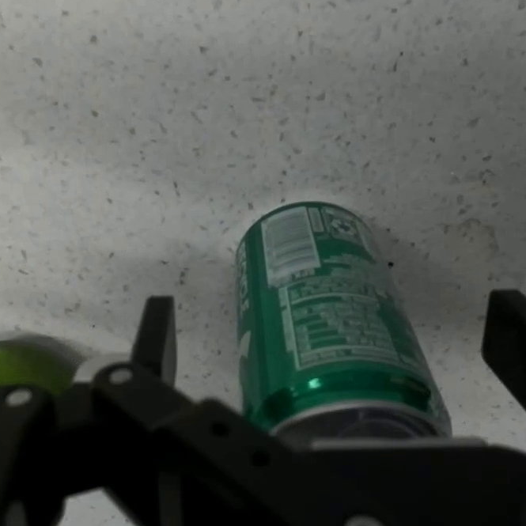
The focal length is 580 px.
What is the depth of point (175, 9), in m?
0.186
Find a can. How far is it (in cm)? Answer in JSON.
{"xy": [337, 381], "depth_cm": 14.7}
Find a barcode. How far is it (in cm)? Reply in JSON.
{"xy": [291, 249], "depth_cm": 19.7}
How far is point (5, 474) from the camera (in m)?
0.086
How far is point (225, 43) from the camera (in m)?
0.192
